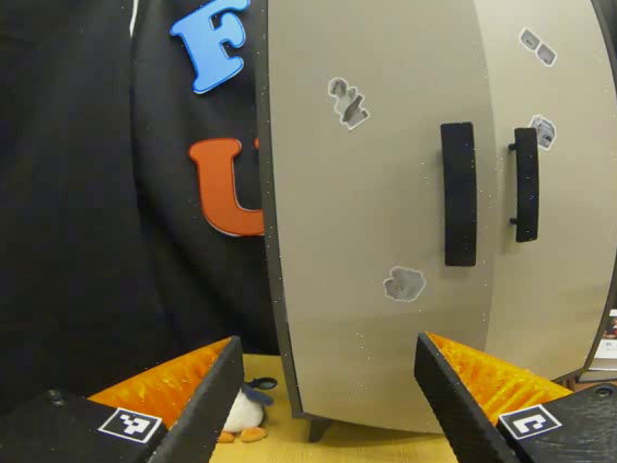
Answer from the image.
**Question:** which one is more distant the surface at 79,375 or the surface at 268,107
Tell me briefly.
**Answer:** The surface at 79,375 is the more distant one.

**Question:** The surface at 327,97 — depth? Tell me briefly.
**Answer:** Close to 13.8 inches.

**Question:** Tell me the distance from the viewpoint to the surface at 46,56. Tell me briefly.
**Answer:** Maybe 21.8 inches.

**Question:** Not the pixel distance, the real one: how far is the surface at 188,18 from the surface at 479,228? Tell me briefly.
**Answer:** About 42.7 inches, straight-line.

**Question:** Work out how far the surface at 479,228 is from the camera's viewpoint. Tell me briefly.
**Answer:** The depth is 12.0 inches.

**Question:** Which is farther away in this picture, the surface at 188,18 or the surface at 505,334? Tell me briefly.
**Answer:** That's the surface at 188,18.

